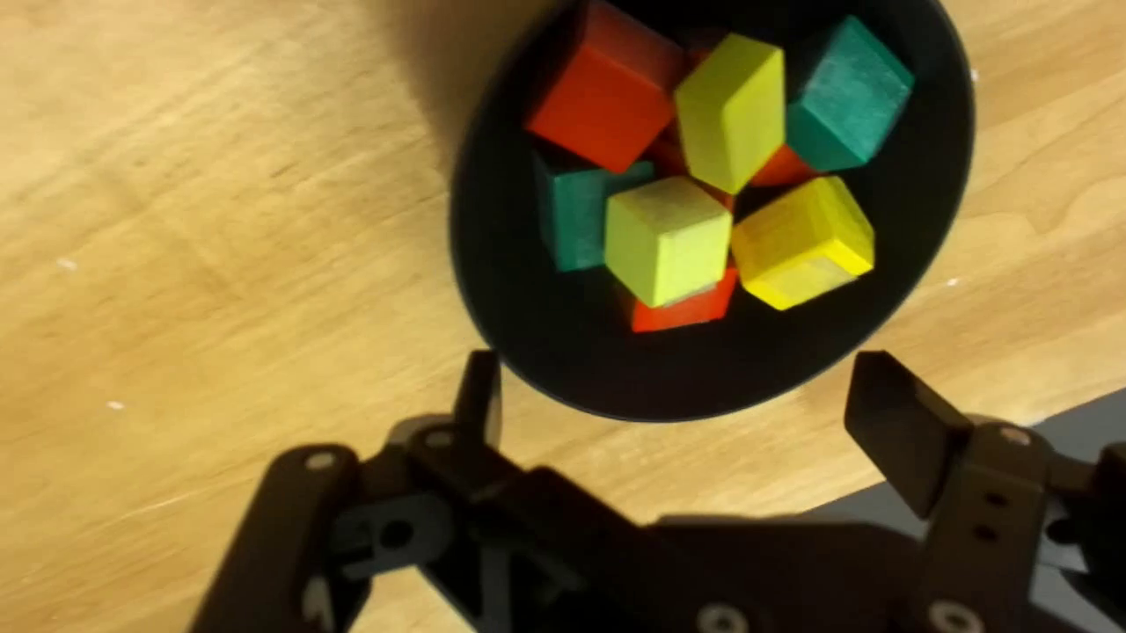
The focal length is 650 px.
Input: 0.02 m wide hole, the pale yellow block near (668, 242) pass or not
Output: No
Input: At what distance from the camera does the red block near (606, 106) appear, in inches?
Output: Its depth is about 7.7 in.
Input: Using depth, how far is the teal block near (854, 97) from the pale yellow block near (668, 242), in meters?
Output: ~0.073 m
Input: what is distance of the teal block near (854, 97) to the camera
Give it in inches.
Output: Estimated at 8.0 in.
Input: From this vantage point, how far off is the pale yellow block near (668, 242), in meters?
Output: Its depth is about 0.211 m.
